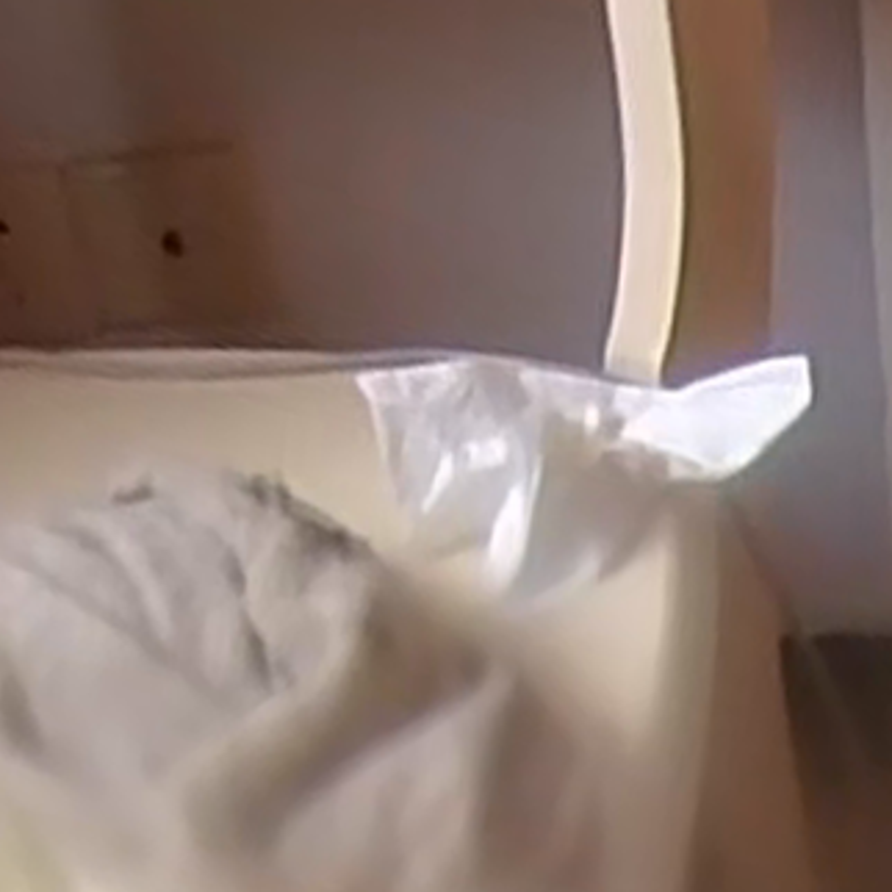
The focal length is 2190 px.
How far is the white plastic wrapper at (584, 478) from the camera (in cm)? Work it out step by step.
Edge pixels: (357, 388), (813, 388)
Actual size ≈ 13.1 cm
Size in the image = 813 - 357 = 456 px
Depth = focal length * actual size / size in the image = 2190 * 13.1 / 456 = 62.9 cm
